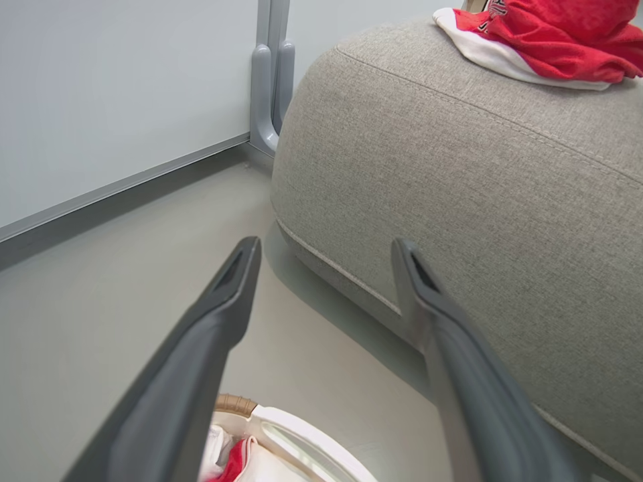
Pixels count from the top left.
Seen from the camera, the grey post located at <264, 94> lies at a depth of 0.59 metres.
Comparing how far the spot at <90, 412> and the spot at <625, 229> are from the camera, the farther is the spot at <90, 412>.
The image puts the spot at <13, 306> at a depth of 0.38 metres.
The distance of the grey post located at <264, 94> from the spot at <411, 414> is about 0.56 metres.
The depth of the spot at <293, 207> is 0.38 metres.
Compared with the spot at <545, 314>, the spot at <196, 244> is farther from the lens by 0.25 metres.
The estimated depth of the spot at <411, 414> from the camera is 0.40 metres.
